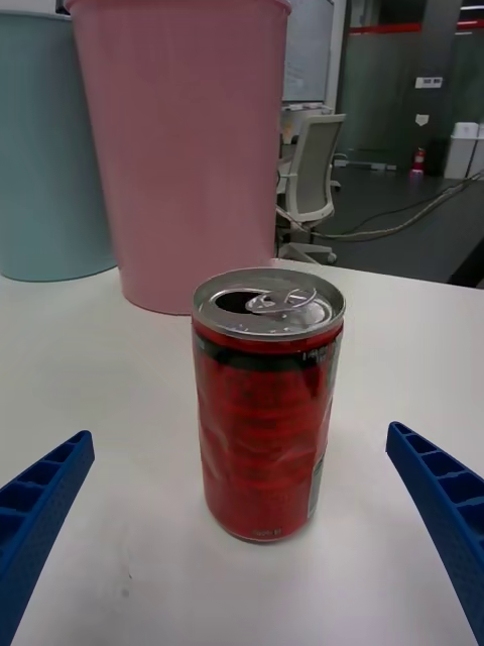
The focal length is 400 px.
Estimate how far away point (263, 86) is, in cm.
27.4
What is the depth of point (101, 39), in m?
0.248
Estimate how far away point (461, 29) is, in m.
5.053
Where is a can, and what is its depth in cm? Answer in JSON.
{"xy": [267, 405], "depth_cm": 12.5}
